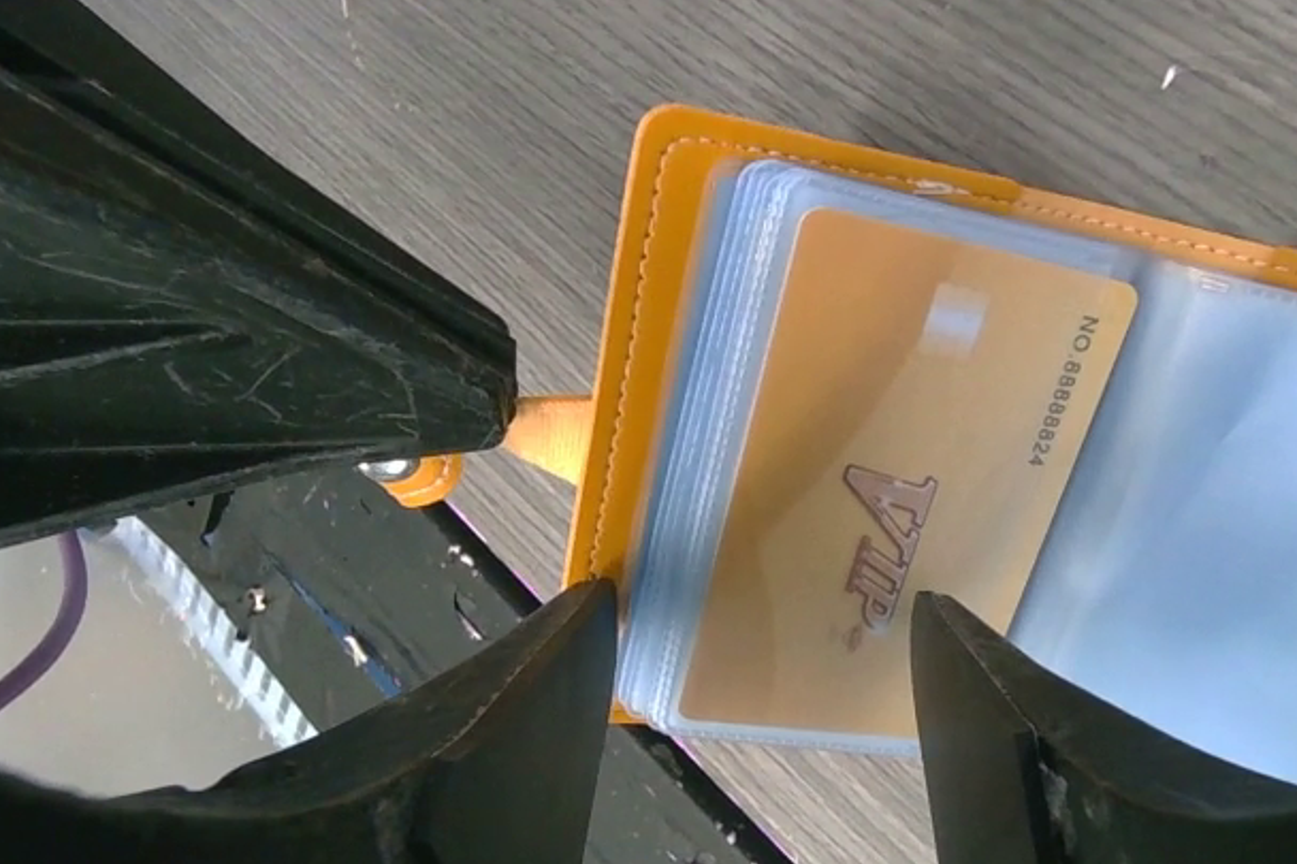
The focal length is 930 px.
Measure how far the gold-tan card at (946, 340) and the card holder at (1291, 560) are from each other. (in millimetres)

61 millimetres or so.

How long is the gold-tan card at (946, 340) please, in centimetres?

That's around 8.3 centimetres.

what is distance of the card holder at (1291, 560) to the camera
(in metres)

Depth: 0.136 metres.

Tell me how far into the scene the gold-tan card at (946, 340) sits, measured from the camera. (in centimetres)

13.3 centimetres or so.

